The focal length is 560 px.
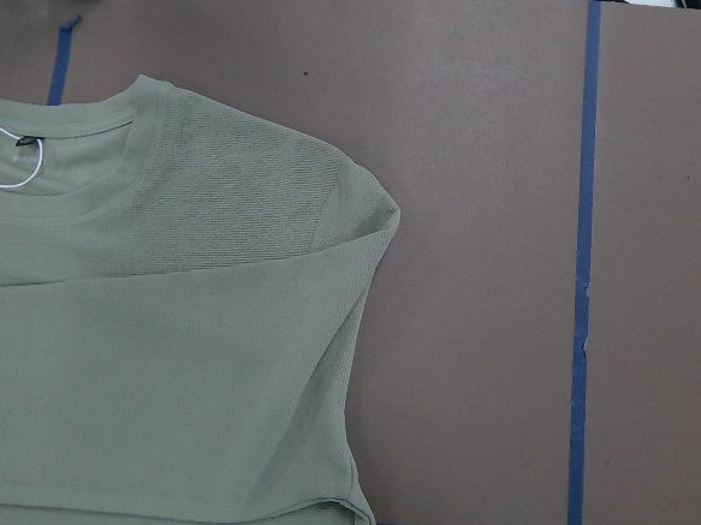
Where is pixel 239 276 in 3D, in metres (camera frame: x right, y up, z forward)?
(-0.079, -0.010, 0.397)

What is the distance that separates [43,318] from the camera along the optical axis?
39.2 cm

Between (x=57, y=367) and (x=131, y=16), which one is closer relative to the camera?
(x=57, y=367)

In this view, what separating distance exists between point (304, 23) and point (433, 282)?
0.221 metres

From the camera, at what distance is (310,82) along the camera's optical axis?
1.375 ft

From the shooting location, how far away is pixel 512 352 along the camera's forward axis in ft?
1.280

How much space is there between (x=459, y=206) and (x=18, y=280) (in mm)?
322

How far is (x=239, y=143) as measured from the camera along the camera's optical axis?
0.411 meters

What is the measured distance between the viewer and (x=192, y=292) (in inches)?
15.57

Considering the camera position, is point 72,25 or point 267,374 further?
point 72,25

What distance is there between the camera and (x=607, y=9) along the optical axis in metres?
0.428

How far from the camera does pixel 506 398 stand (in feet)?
1.265

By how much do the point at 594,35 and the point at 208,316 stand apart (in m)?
0.358

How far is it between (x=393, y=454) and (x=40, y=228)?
299 millimetres

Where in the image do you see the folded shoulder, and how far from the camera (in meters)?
[349, 204], 0.404 meters

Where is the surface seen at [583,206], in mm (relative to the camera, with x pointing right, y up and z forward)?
(170, 41, 406)

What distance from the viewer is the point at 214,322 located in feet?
1.288
